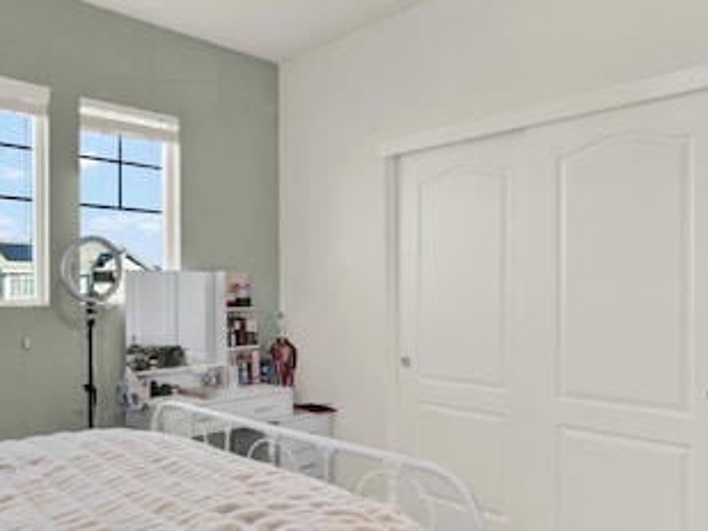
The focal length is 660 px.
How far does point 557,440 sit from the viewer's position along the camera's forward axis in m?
2.82

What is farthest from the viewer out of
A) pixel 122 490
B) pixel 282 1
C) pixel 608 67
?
pixel 282 1

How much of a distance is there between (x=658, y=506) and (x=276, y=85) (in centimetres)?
299

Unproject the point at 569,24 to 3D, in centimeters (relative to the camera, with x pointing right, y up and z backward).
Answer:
(87, 98, -285)

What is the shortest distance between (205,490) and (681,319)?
1866 millimetres

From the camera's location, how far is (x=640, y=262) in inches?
103

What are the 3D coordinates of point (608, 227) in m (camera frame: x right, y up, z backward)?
(0.98, 0.14, -2.71)

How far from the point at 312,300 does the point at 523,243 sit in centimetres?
134

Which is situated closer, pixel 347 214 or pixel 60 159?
pixel 60 159

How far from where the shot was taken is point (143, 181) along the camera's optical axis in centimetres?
342

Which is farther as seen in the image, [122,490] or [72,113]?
[72,113]

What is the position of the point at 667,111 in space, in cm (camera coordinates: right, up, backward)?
(114, 56, -257)

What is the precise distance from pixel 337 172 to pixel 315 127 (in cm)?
34

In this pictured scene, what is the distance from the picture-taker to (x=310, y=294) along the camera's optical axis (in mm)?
3852

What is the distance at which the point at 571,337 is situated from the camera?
9.17 ft

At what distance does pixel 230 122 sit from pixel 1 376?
6.11 feet

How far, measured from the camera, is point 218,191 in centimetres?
370

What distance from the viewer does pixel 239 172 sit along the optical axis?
3.82m

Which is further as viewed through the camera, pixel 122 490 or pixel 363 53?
pixel 363 53

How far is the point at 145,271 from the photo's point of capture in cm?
328

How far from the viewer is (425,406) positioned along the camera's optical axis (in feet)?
11.0

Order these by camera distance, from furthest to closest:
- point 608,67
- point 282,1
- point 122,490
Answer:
1. point 282,1
2. point 608,67
3. point 122,490

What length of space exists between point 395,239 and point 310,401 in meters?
1.09
